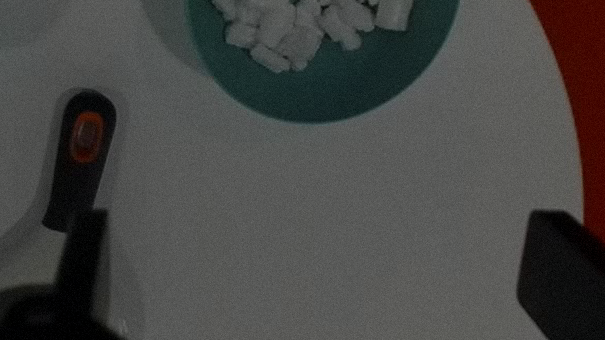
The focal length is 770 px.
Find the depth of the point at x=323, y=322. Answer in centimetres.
66.4 cm
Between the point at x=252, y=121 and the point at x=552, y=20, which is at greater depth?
the point at x=552, y=20
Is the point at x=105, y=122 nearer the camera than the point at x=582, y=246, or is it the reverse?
the point at x=582, y=246
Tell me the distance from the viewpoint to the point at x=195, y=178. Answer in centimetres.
58.0 cm
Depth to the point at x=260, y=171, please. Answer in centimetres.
59.0 cm
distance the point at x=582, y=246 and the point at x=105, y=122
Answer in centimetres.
42.2 cm
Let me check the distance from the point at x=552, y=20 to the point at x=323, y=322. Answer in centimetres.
48.6 cm
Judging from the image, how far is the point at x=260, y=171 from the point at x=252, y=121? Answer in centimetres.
4.2 cm
